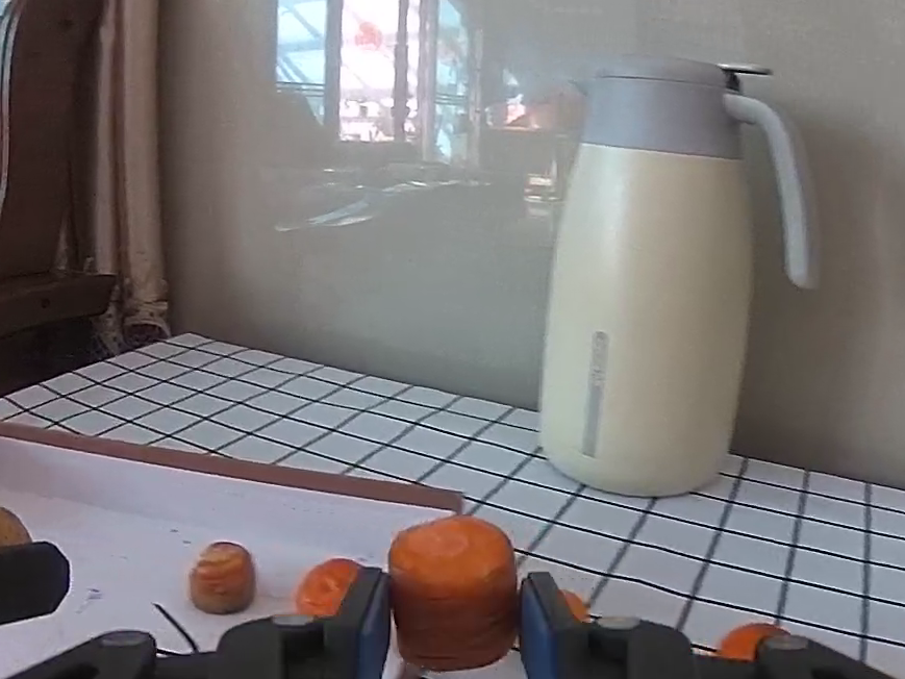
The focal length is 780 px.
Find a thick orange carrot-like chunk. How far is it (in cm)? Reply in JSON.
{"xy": [452, 602], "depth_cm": 13.3}
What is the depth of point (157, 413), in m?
0.594
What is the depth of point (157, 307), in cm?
82.7
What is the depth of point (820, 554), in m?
0.425
